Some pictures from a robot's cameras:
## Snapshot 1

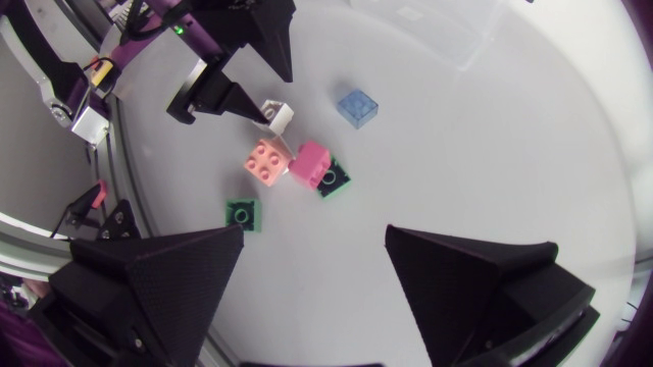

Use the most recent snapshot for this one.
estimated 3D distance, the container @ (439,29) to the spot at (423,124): 8.3 in
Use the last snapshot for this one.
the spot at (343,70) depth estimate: 11.0 in
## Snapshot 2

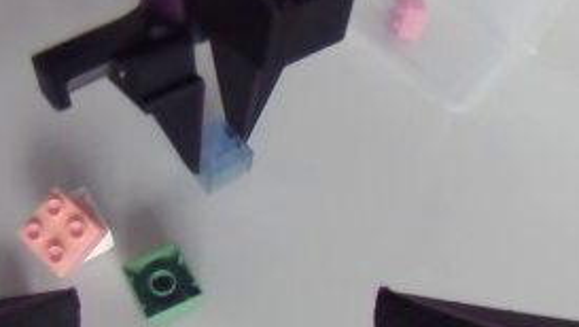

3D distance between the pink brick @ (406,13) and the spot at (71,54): 11.4 in
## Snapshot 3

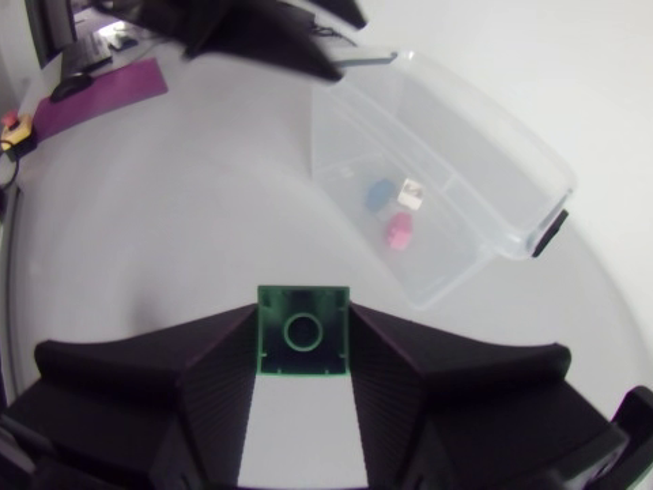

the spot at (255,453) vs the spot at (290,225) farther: the spot at (290,225)
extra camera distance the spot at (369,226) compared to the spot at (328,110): 2.1 in
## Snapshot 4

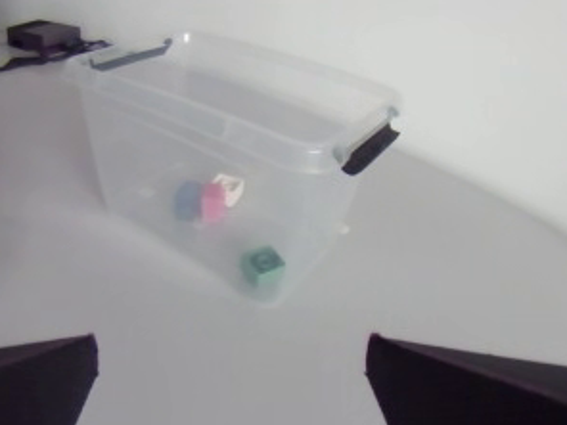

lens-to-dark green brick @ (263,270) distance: 14.5 in
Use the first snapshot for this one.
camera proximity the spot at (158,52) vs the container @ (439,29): the container @ (439,29)
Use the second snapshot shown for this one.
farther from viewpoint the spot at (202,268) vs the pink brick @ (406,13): the pink brick @ (406,13)
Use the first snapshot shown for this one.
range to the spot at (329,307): 7.5 in
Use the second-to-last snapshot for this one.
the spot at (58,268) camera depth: 10.9 in
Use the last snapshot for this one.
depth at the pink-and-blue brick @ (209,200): 14.0 in
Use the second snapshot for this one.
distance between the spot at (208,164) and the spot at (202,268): 2.3 in
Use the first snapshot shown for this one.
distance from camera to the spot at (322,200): 9.0 in
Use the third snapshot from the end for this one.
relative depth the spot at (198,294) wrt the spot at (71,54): 1.9 in
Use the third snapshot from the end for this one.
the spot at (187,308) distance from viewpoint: 9.5 in
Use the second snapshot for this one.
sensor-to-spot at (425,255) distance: 11.2 in
